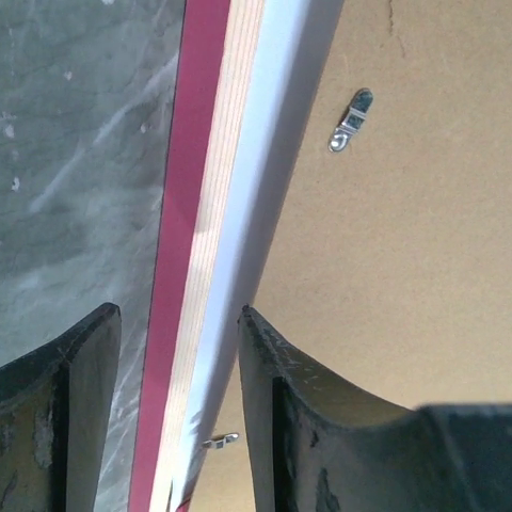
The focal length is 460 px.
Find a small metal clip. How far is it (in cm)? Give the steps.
Position in the image: (356, 111)
Opposite edges: (334, 152), (369, 90)
Size in the image = √((369 - 334)² + (152 - 90)²) = 71 px
Physical size ≈ 2.5 cm
Depth = focal length · physical size / size in the image = 460 · 2.5 / 71 = 16.2 cm
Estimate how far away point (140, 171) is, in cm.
16.2
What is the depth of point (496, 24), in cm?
16.9
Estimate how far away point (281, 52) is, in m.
0.151
